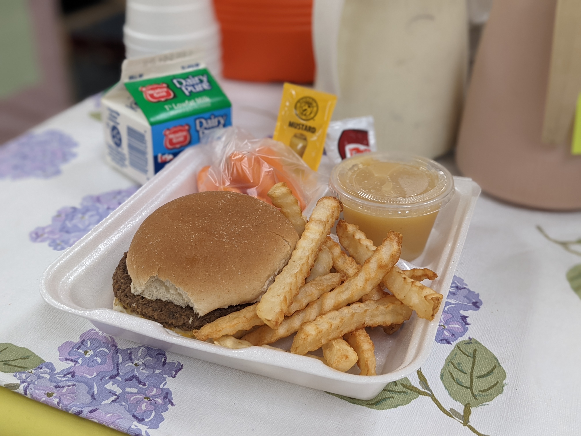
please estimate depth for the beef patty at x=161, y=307 15.7 inches.
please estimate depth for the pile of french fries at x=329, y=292 15.6 inches.
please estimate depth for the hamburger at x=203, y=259 15.8 inches.
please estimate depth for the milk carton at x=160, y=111 20.8 inches.
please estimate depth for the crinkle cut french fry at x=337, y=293 15.5 inches.
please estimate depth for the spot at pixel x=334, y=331 15.0 inches.
